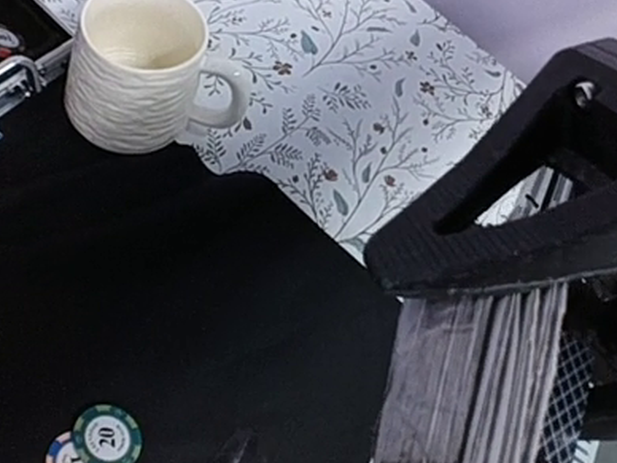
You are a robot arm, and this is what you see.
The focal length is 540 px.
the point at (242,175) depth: 15.5in.
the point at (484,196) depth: 4.5in.
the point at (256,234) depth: 15.0in.
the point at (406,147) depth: 19.3in.
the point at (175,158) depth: 15.3in.
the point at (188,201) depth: 14.7in.
